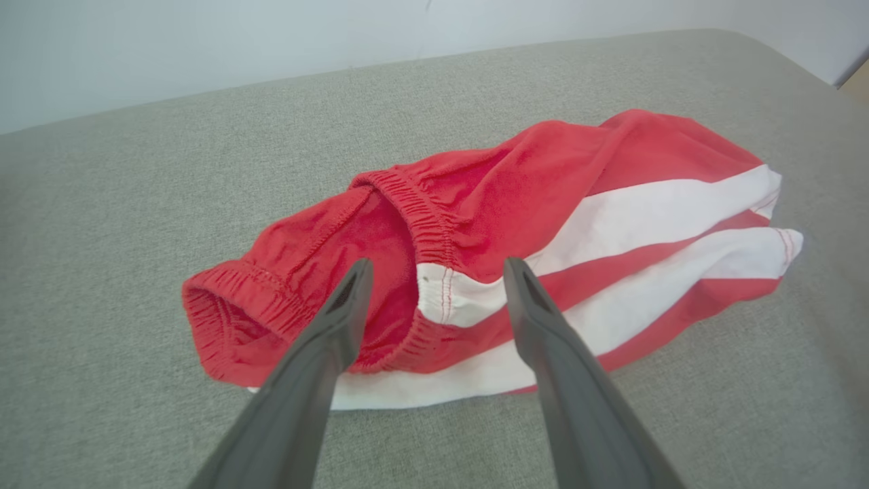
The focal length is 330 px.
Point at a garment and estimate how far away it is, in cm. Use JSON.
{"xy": [629, 202], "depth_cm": 19.1}
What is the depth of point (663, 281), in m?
0.172
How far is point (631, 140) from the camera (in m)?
0.207
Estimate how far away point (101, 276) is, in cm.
19.1
